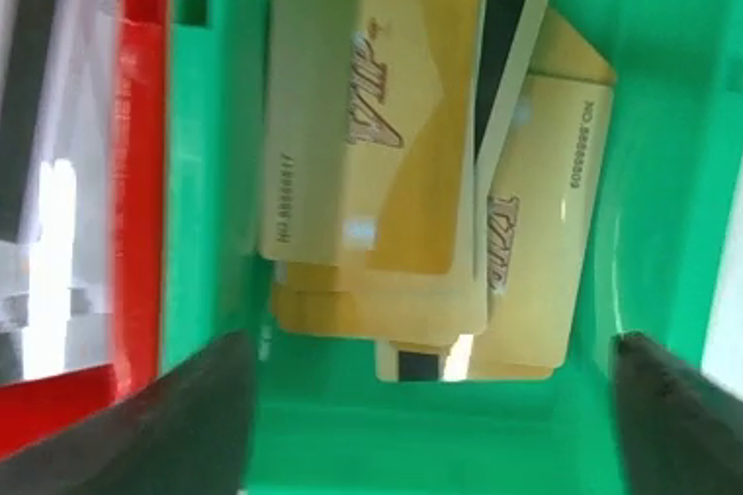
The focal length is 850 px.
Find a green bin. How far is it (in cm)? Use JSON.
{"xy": [446, 456], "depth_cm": 24.7}
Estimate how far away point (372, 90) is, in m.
0.225
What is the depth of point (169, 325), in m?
0.181
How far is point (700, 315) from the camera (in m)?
0.189
